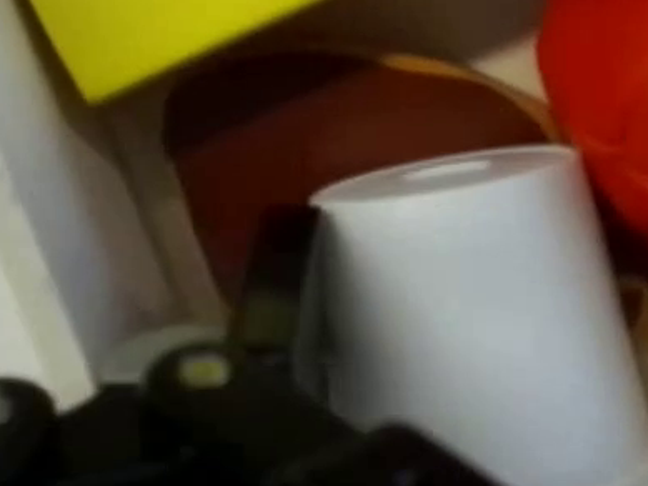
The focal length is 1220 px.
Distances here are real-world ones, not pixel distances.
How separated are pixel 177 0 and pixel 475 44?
0.05 m

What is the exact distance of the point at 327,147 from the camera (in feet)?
0.60

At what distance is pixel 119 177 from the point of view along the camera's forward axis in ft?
0.60

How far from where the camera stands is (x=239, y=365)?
11.9 cm

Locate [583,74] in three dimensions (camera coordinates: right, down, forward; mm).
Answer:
(35, -23, 163)

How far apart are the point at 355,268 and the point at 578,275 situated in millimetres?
29

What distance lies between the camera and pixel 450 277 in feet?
0.49

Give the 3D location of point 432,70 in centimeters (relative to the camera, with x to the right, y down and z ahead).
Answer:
(1.6, -2.6, 18.3)

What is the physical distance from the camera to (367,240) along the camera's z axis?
151 millimetres

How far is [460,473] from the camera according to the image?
9.5 centimetres

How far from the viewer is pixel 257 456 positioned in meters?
0.10

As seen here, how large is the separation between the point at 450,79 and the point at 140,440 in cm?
8.7

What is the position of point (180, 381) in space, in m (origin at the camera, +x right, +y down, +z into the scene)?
(-0.013, 0.013, 0.116)

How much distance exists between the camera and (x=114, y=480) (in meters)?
0.12

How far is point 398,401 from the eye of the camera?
0.503 feet
